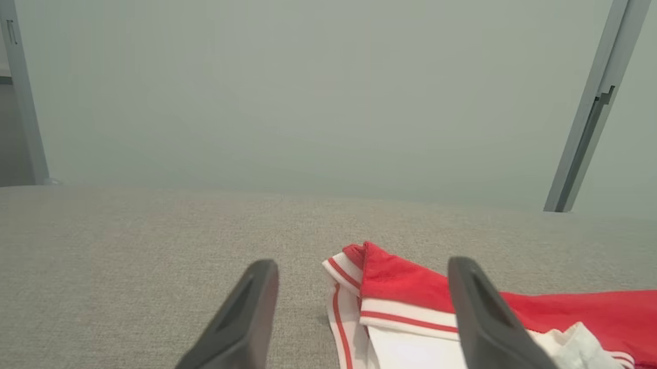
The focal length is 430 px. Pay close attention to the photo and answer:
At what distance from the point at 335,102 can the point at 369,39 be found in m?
0.115

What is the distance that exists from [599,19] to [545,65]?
4.50 inches

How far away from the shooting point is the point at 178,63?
731mm

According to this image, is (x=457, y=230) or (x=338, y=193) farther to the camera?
(x=338, y=193)

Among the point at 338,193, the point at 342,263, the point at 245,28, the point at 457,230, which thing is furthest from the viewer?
the point at 338,193

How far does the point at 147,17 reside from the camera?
2.324 feet

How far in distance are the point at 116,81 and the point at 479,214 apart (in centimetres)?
60.6

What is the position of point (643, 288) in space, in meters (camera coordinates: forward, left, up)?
(0.349, -0.285, -0.092)

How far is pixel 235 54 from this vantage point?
2.393 ft

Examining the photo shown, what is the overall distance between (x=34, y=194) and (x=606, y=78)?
35.27 inches

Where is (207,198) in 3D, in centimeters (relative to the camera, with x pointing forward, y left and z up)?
(47.7, 12.9, -1.7)

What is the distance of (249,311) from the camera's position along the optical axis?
0.083m

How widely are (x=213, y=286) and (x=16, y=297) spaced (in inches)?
5.16

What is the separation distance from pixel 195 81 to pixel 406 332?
61.7cm

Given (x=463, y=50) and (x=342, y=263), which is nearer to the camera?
(x=342, y=263)

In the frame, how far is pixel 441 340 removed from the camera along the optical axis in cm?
24.0

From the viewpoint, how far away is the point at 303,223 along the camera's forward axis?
435mm

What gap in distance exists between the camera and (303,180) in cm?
80.6

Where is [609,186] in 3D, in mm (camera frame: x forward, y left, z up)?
(839, -585, -1)

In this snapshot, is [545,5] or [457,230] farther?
[545,5]

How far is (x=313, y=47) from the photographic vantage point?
2.395 ft

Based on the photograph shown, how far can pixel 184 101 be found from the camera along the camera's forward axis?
751 millimetres

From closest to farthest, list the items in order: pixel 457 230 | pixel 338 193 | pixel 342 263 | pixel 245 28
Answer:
pixel 342 263
pixel 457 230
pixel 245 28
pixel 338 193
